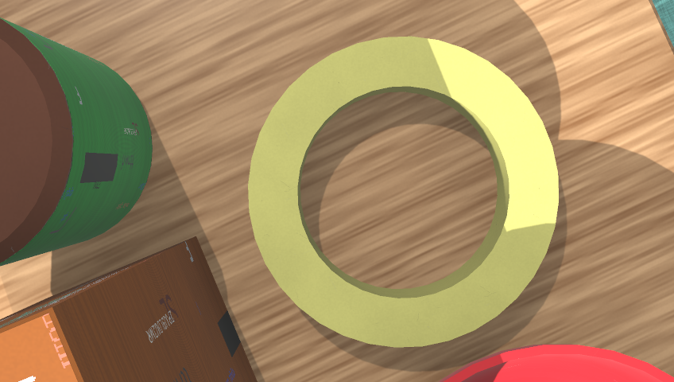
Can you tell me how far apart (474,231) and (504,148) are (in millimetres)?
40

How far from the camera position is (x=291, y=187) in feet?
1.042

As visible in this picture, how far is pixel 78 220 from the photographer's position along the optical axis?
26.9 centimetres

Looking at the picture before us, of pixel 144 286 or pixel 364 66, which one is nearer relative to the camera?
pixel 144 286

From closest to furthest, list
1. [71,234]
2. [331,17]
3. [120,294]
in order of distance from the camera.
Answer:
1. [120,294]
2. [71,234]
3. [331,17]

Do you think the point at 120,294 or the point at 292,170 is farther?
the point at 292,170

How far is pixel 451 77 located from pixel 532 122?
0.033 metres

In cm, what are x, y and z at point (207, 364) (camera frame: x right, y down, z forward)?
(-4.0, 5.3, 27.4)

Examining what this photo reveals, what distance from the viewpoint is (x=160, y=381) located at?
0.218 meters

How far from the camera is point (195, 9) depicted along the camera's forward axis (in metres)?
0.340

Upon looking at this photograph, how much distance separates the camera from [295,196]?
31.8 centimetres

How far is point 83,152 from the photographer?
246mm

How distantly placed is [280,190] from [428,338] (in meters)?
0.075

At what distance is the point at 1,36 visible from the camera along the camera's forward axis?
0.759 feet

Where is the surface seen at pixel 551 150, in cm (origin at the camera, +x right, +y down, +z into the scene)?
(7.7, -1.5, 31.7)

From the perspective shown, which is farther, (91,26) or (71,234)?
(91,26)

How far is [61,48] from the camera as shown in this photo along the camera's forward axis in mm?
273

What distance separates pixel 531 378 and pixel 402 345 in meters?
0.050

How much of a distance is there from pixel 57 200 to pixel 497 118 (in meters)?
0.157

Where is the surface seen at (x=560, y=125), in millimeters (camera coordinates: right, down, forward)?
(86, -25, 341)

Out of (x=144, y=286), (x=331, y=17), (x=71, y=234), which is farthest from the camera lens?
(x=331, y=17)

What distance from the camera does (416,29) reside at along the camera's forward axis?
340mm

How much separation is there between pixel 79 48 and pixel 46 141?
11.9 cm
